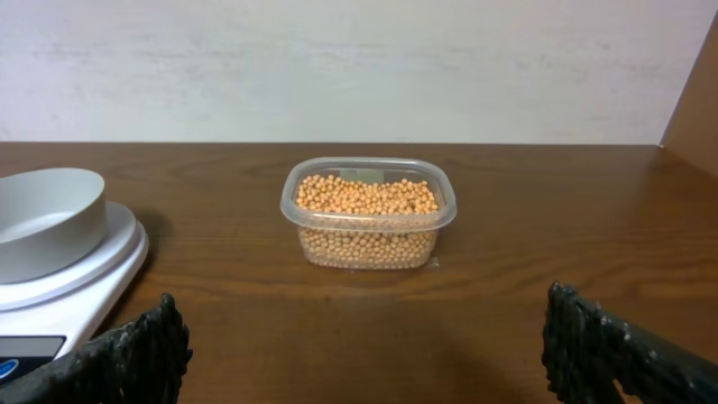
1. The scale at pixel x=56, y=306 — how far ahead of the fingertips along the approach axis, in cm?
Roughly 14.9 cm.
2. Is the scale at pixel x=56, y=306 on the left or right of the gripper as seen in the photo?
Left.
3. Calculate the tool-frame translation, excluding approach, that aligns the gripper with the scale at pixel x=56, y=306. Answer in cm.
Left: 23.5 cm, then down: 12.2 cm.
